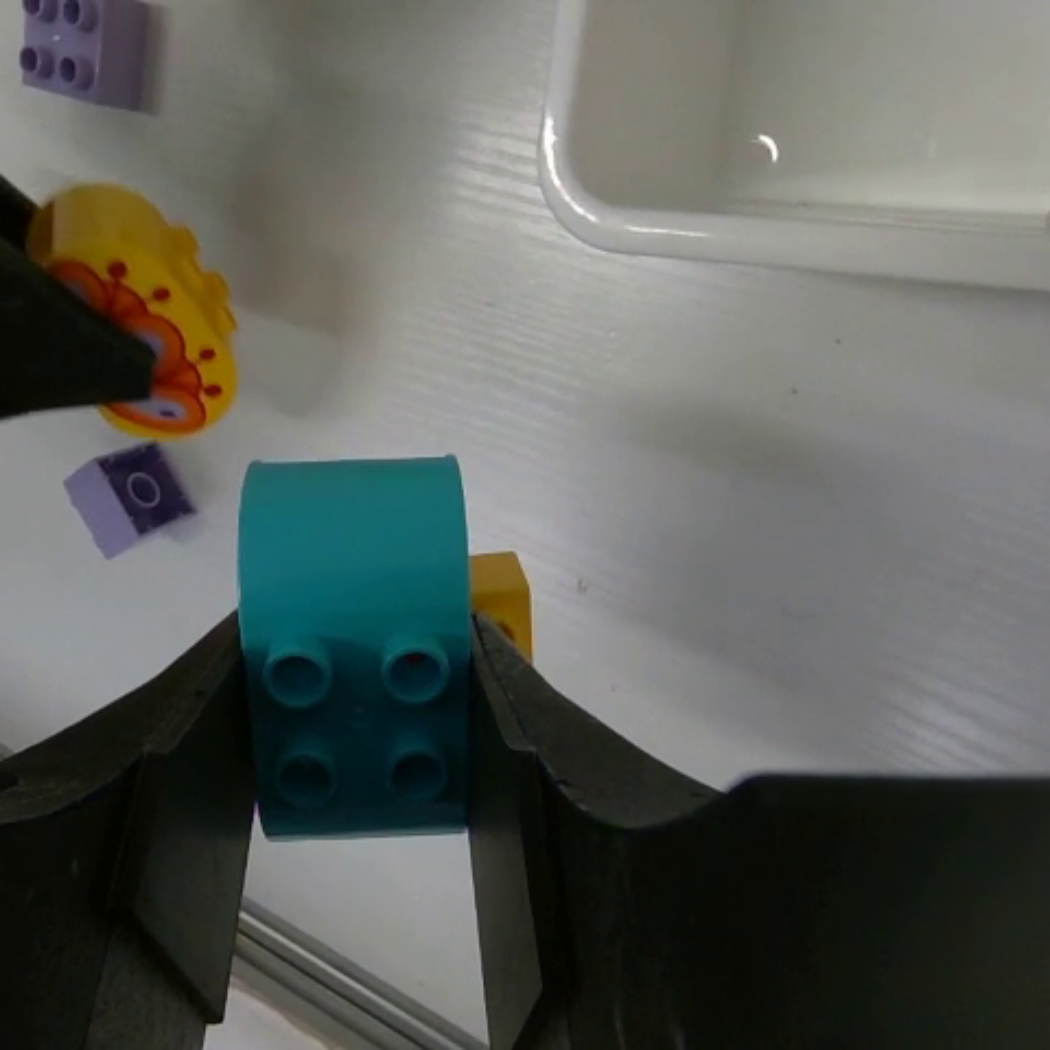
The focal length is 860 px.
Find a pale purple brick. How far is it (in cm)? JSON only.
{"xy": [84, 49], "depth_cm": 25.6}
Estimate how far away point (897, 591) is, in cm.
21.7
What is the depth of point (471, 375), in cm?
25.1
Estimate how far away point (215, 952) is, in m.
0.10
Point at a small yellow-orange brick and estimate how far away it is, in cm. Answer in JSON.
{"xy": [504, 598], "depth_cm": 15.6}
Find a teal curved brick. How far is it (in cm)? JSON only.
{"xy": [353, 569], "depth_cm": 11.6}
